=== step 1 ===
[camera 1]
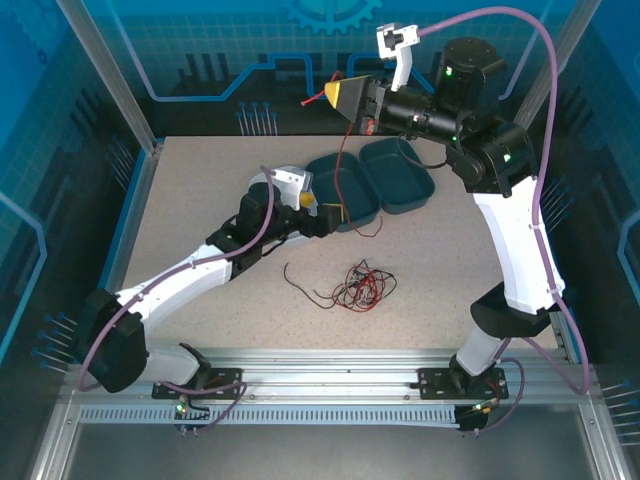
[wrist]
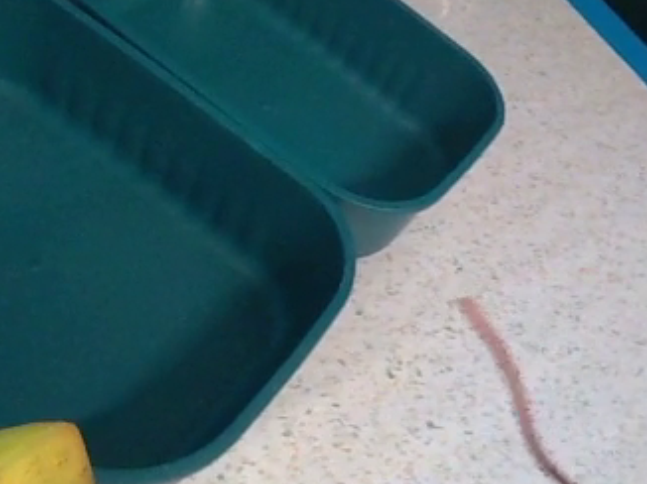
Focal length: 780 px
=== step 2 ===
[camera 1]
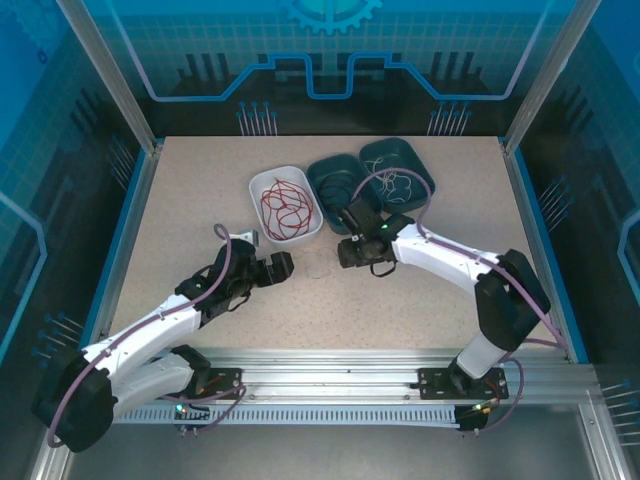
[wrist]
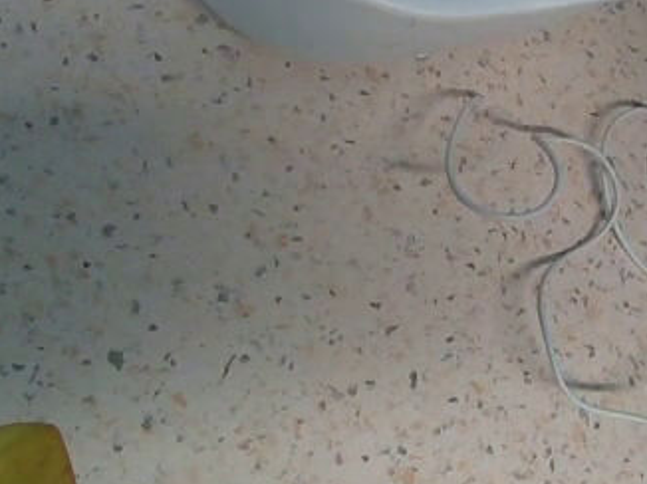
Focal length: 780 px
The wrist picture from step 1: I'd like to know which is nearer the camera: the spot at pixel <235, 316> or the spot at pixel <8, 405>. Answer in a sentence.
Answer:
It looks like the spot at pixel <8, 405> is nearer.
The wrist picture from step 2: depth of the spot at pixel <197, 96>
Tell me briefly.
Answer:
Approximately 19.6 cm.
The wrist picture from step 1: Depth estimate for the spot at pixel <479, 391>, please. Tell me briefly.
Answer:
About 40.1 cm.
